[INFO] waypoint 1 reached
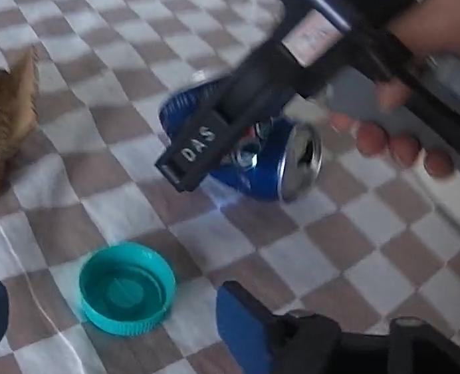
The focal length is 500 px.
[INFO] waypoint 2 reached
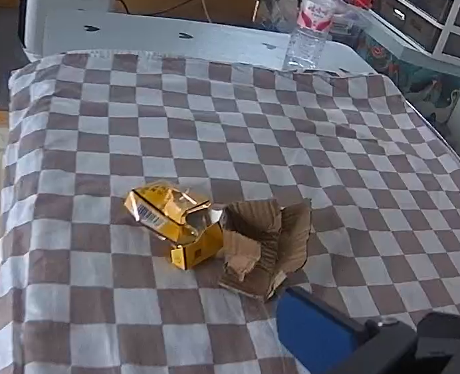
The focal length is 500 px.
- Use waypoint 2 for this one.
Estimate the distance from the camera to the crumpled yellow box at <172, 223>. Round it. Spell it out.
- forty-seven centimetres
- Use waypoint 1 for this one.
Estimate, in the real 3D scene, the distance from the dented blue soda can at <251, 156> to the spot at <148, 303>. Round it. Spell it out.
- eleven centimetres
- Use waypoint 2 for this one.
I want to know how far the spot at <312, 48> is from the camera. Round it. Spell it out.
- eighty-four centimetres
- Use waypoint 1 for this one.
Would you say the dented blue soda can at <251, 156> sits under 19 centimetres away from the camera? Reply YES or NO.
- NO
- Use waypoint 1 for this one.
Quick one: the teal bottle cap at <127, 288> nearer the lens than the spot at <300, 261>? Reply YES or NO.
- YES
